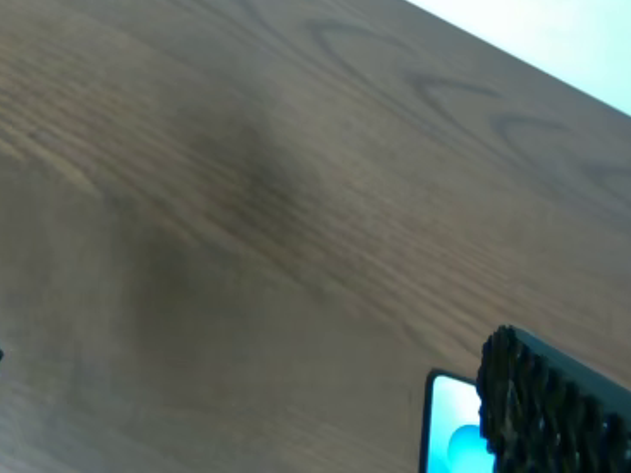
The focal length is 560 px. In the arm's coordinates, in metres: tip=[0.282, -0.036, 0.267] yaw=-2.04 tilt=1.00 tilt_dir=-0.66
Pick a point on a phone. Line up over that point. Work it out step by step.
Phone: at (456, 448)
Where the gripper would land: (95, 444)
Error right in the image: about 0.242 m
Error up in the image: about 0.003 m
Image right, in the arm's axes = (cos(yaw), sin(yaw)) = (cos(-2.04), sin(-2.04)) = (-0.452, -0.892)
Image up, in the arm's axes = (-sin(yaw), cos(yaw)) = (0.892, -0.452)
Move = error right * image right + error up * image up = 0.242 * (-0.452, -0.892) + 0.003 * (0.892, -0.452) = (-0.107, -0.217) m
Goal = tip + move = (0.282, -0.036) + (-0.107, -0.217) = (0.175, -0.253) m
Distance to move = sqrt((-0.107)^2 + (-0.217)^2) = 0.242 m
Lined up to begin with (within 0.02 m)? 0.242 >= 0.02, so no
